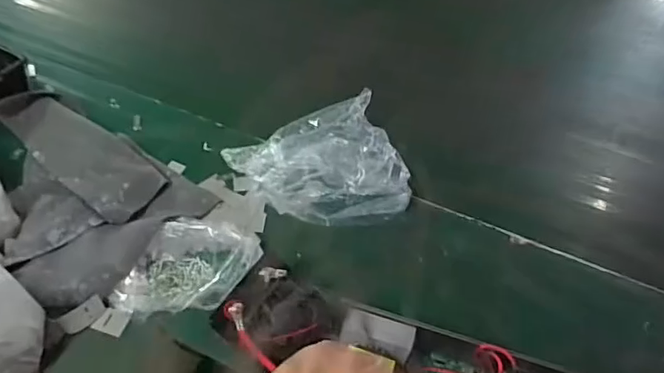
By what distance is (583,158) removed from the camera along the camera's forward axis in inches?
52.42

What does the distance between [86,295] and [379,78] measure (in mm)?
1036

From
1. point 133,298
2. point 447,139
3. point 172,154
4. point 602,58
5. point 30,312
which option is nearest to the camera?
point 30,312

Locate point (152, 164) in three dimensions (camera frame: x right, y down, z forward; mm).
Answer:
(-235, -29, 697)

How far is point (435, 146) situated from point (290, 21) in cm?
52.3

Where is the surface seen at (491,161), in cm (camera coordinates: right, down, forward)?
(43.9, -6.8, 146.7)

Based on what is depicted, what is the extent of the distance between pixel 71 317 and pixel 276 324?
0.214 metres

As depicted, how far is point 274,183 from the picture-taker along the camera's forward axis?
647mm

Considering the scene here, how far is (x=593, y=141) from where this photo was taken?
4.283 ft

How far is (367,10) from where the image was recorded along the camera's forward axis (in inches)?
55.27

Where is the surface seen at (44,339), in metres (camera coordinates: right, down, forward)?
(-0.292, 0.155, 0.540)

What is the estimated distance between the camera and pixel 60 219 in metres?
0.602

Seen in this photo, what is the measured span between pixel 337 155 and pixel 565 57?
0.898 meters

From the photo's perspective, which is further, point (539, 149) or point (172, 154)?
point (539, 149)

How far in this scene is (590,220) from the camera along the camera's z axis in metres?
1.370

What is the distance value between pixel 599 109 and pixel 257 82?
884mm

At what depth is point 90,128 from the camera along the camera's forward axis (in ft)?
2.298

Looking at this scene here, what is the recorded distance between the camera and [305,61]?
1.469 metres

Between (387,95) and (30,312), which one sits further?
(387,95)

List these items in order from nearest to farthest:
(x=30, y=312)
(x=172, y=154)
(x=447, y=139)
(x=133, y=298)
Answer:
(x=30, y=312), (x=133, y=298), (x=172, y=154), (x=447, y=139)

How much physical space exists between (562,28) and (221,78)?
89.6 centimetres

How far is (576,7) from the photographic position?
1.251m
